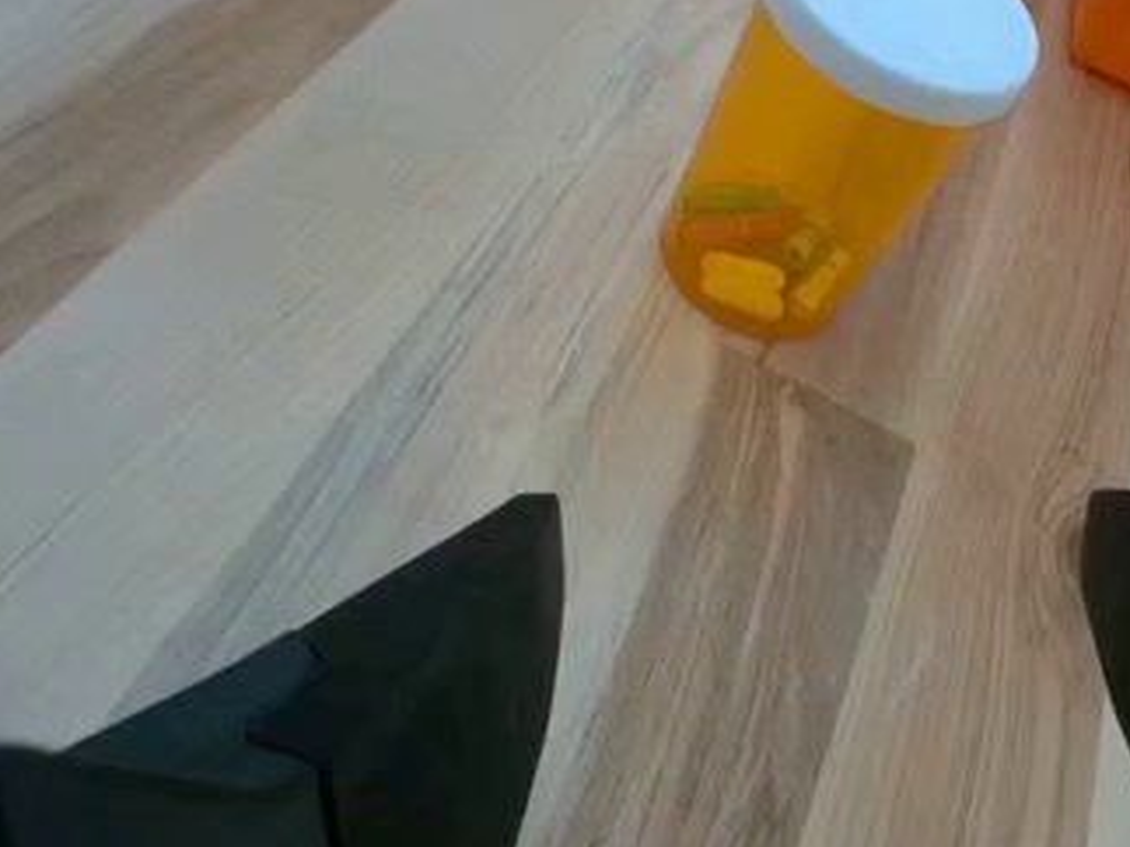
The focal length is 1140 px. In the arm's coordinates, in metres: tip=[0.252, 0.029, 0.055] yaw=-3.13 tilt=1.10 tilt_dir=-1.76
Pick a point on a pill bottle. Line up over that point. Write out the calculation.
Pill bottle: pixel (883, 61)
Spot straight below the gripper: (635, 780)
Error right in the picture ≈ 0.010 m
Error up in the picture ≈ 0.079 m
Picture right, in the arm's axes = (cos(yaw), sin(yaw)) = (cos(-3.13), sin(-3.13)) = (-1.000, -0.012)
Picture up, in the arm's axes = (-sin(yaw), cos(yaw)) = (0.012, -1.000)
Move = error right · picture right + error up · picture up = 0.010 · (-1.000, -0.012) + 0.079 · (0.012, -1.000) = (-0.009, -0.079) m
New position = tip + move = (0.252, 0.029) + (-0.009, -0.079) = (0.243, -0.050) m
Distance to move = √((-0.009)² + (-0.079)²) = 0.080 m
Lined up before moving (within 0.02 m)? 0.080 ≥ 0.02, so no
